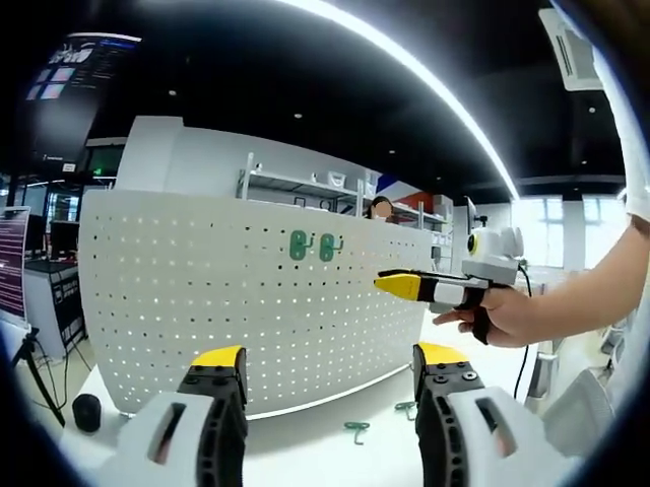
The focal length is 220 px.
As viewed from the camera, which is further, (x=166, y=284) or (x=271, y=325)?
(x=271, y=325)

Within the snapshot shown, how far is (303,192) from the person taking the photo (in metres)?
2.905

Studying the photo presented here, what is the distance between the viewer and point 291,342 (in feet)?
1.044

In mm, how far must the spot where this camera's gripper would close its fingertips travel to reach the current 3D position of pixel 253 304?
193

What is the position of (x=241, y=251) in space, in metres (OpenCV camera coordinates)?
(-0.117, 0.005, 0.274)

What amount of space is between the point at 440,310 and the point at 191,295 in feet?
1.043

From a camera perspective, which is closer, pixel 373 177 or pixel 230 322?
pixel 230 322

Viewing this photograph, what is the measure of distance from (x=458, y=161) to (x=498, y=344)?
13.270ft

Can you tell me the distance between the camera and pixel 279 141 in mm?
2844

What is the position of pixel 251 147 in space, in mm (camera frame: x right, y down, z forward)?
(-1064, -1387, 2618)

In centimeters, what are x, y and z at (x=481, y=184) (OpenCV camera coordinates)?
(355.7, -146.8, 387.9)

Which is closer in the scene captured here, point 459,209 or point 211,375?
point 211,375

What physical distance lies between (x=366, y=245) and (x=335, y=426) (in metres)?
0.344

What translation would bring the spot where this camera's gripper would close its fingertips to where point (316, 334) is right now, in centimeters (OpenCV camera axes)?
(-1.7, 9.6, 21.7)

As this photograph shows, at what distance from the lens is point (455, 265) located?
4.665m

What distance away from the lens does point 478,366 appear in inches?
17.04

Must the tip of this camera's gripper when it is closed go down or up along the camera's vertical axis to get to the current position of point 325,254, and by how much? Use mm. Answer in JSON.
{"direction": "up", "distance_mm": 40}

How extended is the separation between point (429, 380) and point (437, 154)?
3.886 metres

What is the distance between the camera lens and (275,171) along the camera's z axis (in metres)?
2.831

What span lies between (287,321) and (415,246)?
335 mm

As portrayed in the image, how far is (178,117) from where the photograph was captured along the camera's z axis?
185.4cm

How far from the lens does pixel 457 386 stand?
5.9 centimetres

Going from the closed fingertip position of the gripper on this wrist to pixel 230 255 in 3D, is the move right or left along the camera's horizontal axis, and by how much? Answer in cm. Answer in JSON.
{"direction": "left", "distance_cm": 12.8}

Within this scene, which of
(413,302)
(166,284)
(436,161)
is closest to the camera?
(166,284)

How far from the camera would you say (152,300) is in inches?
8.12

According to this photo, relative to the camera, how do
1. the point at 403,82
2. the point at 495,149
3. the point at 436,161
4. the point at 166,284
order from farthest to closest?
1. the point at 436,161
2. the point at 495,149
3. the point at 403,82
4. the point at 166,284

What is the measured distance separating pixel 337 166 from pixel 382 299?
3288mm
